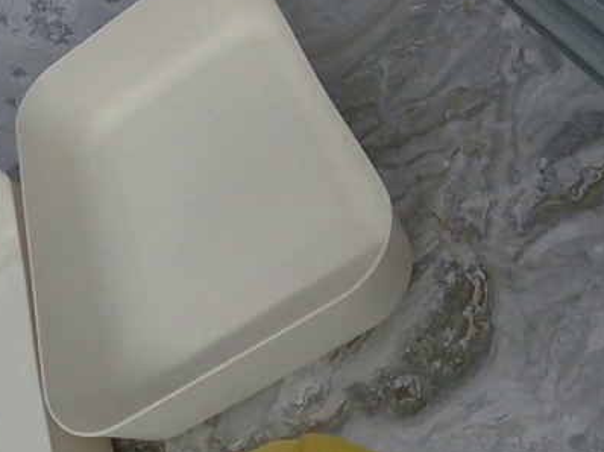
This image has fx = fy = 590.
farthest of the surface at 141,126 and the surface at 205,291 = surface at 141,126
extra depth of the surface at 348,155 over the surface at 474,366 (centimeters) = 9.5
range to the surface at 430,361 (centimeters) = 35.9
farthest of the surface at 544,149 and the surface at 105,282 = surface at 105,282
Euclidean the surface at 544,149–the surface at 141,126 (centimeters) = 36.2
